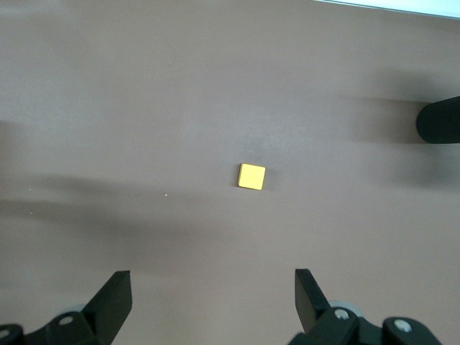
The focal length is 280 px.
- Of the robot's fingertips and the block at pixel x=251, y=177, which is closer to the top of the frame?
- The block at pixel x=251, y=177 is nearer the top of the frame than the robot's fingertips.
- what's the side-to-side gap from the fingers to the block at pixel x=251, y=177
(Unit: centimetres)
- Close to 5.8 cm right.
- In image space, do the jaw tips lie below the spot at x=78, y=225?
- Yes.
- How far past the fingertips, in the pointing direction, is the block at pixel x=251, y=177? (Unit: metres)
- Approximately 0.434 m.
